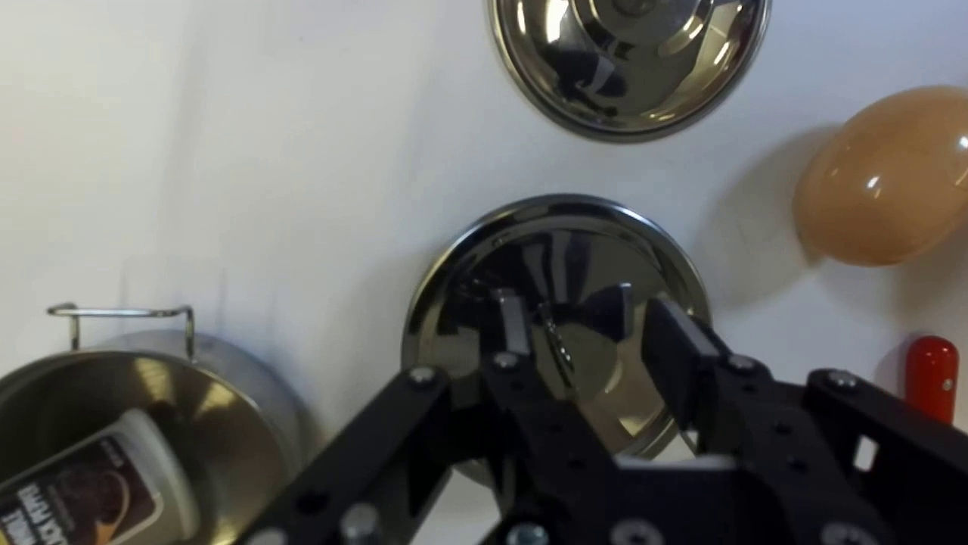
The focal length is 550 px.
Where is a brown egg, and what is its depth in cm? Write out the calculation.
Location: (882, 190)
Edge pixels: (881, 101), (881, 265)
Apparent size = 265 - 101 = 164 px
Physical size ≈ 5.1 cm
Depth = focal length · physical size / apparent size = 550 · 5.1 / 164 = 17.1 cm
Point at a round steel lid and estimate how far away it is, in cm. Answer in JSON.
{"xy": [563, 248], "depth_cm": 17.4}
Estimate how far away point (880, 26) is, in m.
0.190
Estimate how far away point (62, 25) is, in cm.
16.8
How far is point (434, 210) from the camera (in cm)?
18.9
